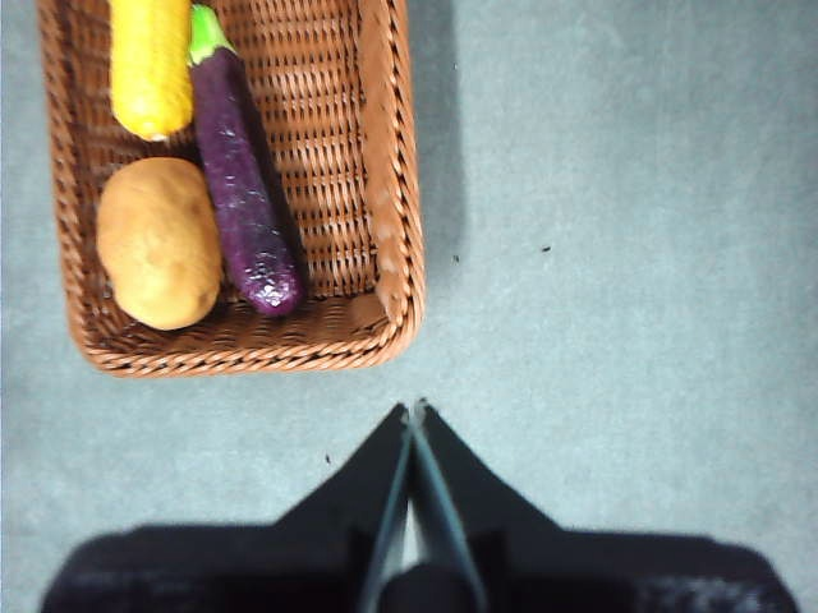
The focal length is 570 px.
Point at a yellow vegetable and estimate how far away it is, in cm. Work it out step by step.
Position in the image: (151, 64)
Edges: (110, 70), (188, 70)
Size in the image = 188 - 110 = 78 px
Actual size ≈ 3.9 cm
Distance = focal length · actual size / size in the image = 570 · 3.9 / 78 = 28.5 cm
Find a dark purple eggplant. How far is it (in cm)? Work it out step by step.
Position in the image: (243, 192)
Edges: (203, 169), (269, 152)
Size in the image = √((269 - 203)² + (169 - 152)²) = 68 px
Actual size ≈ 3.6 cm
Distance = focal length · actual size / size in the image = 570 · 3.6 / 68 = 30.2 cm
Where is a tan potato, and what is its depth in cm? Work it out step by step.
Position in the image: (159, 243)
Edges: (139, 161), (177, 327)
Size in the image = √((177 - 139)² + (327 - 161)²) = 170 px
Actual size ≈ 8.7 cm
Distance = focal length · actual size / size in the image = 570 · 8.7 / 170 = 29.2 cm
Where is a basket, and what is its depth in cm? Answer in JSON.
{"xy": [384, 166], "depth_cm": 29.5}
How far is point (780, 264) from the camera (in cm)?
32.5
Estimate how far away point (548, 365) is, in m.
0.343
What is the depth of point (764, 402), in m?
0.331
